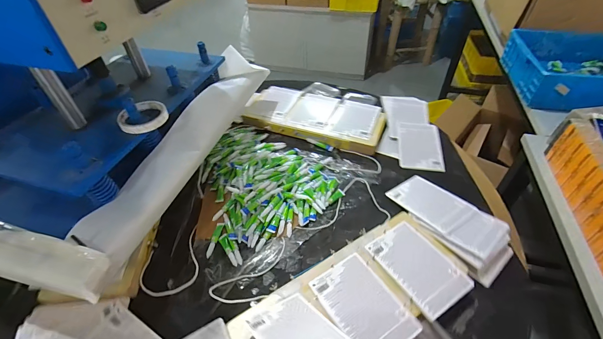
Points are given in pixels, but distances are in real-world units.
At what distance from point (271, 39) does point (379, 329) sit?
257.1 centimetres

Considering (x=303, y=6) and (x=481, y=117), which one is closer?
(x=481, y=117)

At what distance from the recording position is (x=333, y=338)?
442 millimetres

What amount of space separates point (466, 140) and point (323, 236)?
121.4 centimetres

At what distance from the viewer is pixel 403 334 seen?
48.2 centimetres

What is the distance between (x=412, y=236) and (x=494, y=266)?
6.70 inches

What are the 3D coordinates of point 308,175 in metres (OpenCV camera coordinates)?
(0.018, 0.016, 0.770)

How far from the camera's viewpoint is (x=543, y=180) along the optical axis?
0.77 metres

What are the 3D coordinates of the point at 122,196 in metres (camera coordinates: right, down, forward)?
(-0.325, 0.049, 0.539)

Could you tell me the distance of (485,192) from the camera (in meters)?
0.74

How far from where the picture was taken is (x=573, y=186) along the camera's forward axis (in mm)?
693

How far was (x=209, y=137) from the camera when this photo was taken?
672mm

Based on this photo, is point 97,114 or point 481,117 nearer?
point 97,114

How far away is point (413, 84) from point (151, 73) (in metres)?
2.27

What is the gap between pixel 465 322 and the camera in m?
0.53

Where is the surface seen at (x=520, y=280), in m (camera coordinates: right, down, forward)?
(0.424, 0.216, 0.579)

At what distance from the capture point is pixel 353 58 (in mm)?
2442

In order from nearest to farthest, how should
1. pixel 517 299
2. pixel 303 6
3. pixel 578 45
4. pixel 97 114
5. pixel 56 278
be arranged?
pixel 56 278
pixel 517 299
pixel 97 114
pixel 578 45
pixel 303 6

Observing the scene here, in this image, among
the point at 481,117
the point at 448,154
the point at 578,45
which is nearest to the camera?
the point at 448,154

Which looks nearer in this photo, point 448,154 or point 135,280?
point 135,280

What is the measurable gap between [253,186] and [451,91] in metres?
2.15

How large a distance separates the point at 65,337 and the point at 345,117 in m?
0.80

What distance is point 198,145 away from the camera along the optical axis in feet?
2.12
